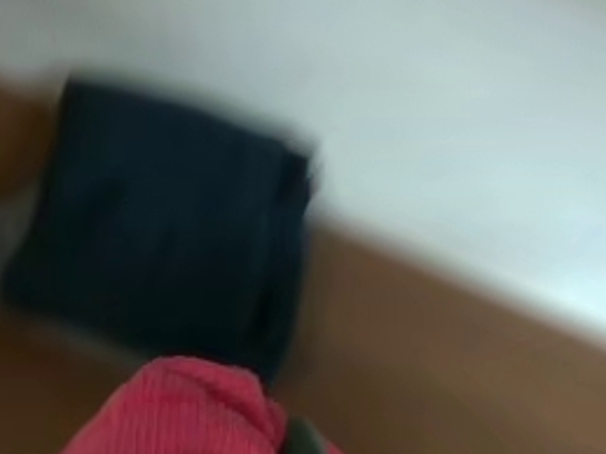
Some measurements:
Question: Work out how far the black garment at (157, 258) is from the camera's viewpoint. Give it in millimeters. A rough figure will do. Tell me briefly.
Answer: I'd estimate 673 millimeters.

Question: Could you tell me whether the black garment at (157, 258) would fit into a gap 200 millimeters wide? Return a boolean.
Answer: False

